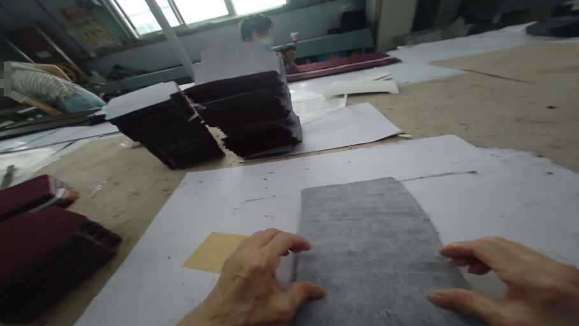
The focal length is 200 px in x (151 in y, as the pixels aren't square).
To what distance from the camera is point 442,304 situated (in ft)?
0.496

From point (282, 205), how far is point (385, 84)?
28.84 inches

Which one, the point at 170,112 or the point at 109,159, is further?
the point at 109,159

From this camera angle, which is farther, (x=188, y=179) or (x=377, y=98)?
(x=377, y=98)

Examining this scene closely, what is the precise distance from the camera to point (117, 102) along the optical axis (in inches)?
17.65

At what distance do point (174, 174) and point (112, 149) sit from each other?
39.3 cm

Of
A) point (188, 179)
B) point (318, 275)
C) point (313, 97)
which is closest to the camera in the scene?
point (318, 275)

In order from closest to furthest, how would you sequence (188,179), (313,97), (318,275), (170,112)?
(318,275)
(170,112)
(188,179)
(313,97)

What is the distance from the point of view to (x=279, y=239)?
185 mm

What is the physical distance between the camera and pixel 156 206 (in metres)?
0.393

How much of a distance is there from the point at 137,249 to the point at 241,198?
0.616 ft

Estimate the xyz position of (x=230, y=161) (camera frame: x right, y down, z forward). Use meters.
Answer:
(-0.148, -0.001, 0.526)

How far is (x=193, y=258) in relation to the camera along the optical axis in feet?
0.854

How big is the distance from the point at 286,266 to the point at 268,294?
0.270 feet

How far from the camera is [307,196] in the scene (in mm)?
336

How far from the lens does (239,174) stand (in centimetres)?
45.2

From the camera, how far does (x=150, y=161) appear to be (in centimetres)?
58.9

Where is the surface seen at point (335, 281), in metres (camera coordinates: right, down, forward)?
(0.048, 0.164, 0.188)

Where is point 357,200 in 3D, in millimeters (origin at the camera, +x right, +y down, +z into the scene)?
(103, 77, 301)

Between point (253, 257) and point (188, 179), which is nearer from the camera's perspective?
point (253, 257)

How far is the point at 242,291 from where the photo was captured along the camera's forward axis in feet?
0.469

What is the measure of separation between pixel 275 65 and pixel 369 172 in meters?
0.303

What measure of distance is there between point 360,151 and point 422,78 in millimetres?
559
